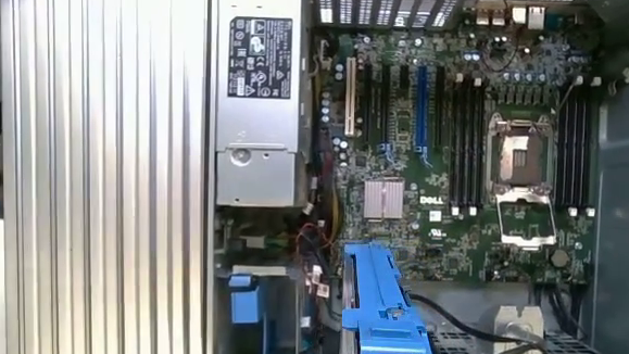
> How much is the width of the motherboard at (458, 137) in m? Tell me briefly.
Probably around 0.306 meters.
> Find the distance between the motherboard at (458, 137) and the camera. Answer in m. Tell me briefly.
Depth: 0.482 meters.
